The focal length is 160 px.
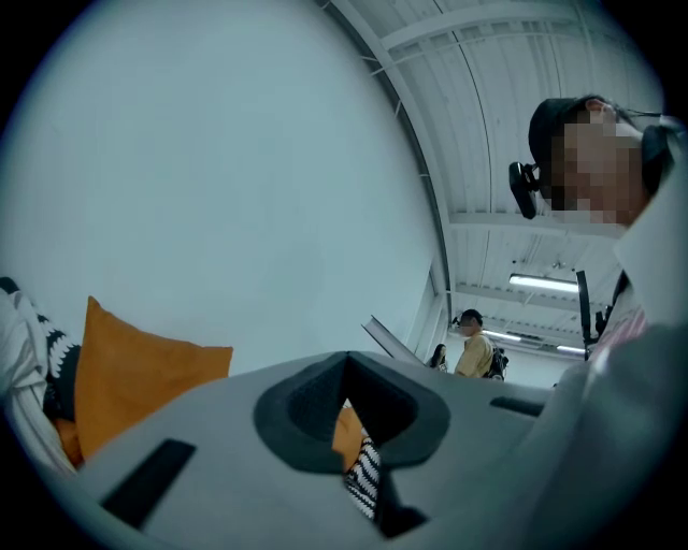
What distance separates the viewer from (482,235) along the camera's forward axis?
63.60 inches

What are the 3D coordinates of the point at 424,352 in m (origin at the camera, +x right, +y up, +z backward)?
(1.422, -1.353, -2.501)

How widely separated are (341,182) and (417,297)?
1326 millimetres

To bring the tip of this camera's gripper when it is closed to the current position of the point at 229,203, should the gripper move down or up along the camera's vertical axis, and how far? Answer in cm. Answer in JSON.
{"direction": "up", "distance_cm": 24.8}

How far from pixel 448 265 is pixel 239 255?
2.567 m

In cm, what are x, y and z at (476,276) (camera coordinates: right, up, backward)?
(228.3, -1.0, -229.4)

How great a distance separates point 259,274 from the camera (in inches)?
17.78

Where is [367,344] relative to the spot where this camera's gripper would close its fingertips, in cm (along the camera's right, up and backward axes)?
(14.3, -37.4, -84.6)

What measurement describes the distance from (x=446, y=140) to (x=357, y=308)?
1.578 m

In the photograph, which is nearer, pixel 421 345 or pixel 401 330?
pixel 401 330

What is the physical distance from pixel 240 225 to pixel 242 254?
0.266 feet

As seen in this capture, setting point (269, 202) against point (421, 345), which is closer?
point (269, 202)

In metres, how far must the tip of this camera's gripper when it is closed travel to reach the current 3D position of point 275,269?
0.444

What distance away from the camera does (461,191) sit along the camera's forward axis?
52.57 inches

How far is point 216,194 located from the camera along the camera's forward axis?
0.330 m

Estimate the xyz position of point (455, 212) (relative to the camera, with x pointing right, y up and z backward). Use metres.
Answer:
(1.303, 0.743, -1.580)

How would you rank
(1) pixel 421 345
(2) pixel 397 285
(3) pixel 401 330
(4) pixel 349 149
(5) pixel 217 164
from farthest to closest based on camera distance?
(1) pixel 421 345, (3) pixel 401 330, (2) pixel 397 285, (4) pixel 349 149, (5) pixel 217 164

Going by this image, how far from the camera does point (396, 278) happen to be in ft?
3.659

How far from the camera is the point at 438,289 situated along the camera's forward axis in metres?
2.705

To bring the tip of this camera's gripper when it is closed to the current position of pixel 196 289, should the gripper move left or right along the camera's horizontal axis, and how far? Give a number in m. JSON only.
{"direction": "left", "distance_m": 0.380}

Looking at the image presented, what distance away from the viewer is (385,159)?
0.864 metres

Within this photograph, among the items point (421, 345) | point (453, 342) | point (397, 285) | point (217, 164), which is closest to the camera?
point (217, 164)

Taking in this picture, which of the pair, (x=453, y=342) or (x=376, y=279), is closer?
(x=376, y=279)

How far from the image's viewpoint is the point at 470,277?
239.3 centimetres

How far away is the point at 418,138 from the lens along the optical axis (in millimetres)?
981

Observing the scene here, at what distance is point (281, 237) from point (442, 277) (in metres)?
2.652

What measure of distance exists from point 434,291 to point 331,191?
289.0 cm
